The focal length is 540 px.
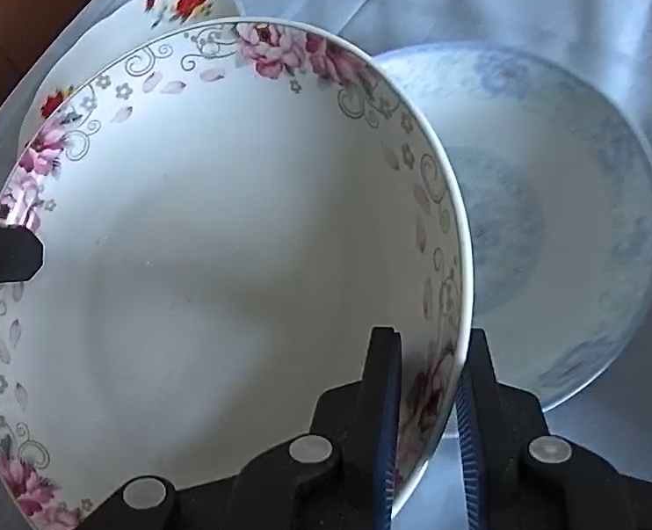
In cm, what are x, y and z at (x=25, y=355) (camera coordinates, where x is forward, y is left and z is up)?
(17.3, 11.0, -3.5)

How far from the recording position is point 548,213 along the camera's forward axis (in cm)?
21.4

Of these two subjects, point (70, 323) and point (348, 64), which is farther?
point (70, 323)

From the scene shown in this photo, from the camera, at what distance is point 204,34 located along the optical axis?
16.3 centimetres

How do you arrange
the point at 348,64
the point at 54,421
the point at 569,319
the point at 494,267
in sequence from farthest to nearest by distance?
the point at 494,267 → the point at 569,319 → the point at 54,421 → the point at 348,64

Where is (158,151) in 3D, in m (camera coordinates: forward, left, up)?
(0.180, 0.060, 0.038)

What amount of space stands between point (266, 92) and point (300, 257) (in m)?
0.054

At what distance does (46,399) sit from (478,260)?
0.581 feet

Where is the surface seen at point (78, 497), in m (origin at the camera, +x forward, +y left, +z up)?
(0.151, 0.082, -0.076)

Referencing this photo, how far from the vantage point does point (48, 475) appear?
15.4 cm

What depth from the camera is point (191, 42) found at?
6.52 inches

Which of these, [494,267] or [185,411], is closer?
[185,411]

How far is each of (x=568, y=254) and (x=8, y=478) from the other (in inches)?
8.89

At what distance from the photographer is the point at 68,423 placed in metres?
0.166

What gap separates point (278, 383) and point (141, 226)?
7.4 cm

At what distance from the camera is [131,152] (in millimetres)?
182

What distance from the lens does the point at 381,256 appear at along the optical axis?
0.470ft

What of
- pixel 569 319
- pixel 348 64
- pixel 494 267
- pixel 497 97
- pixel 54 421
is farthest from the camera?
pixel 497 97

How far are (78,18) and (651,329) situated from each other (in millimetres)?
508

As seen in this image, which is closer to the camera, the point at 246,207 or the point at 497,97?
the point at 246,207

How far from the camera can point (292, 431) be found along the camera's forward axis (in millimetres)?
146

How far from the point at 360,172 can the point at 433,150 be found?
0.032 meters

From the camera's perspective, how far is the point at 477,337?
0.112 m
